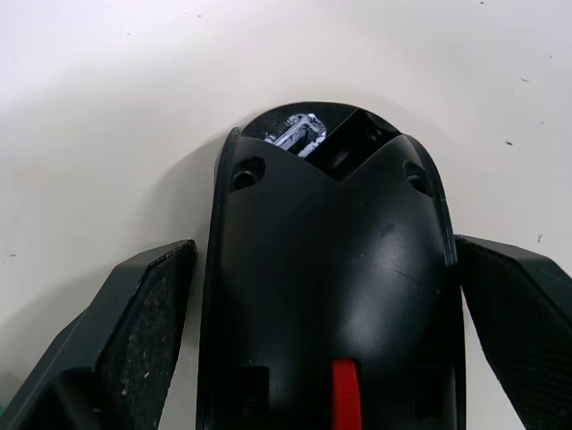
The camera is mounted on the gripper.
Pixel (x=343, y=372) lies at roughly 7 centimeters from the camera.
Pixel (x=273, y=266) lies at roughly 8 centimeters from the camera.
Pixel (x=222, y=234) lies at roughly 9 centimeters from the camera.
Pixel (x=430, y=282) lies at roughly 9 centimeters from the camera.
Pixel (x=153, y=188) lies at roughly 11 centimeters from the camera.
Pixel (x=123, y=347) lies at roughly 6 centimeters from the camera.
